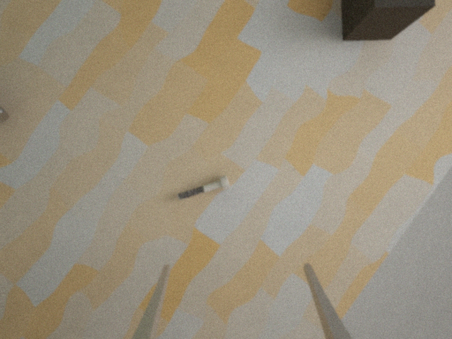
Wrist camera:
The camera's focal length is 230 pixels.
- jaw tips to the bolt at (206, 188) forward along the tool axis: 69 mm
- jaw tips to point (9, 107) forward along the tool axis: 105 mm
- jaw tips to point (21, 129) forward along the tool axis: 96 mm
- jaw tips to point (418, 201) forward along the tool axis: 74 mm
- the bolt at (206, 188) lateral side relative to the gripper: left
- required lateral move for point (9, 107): left
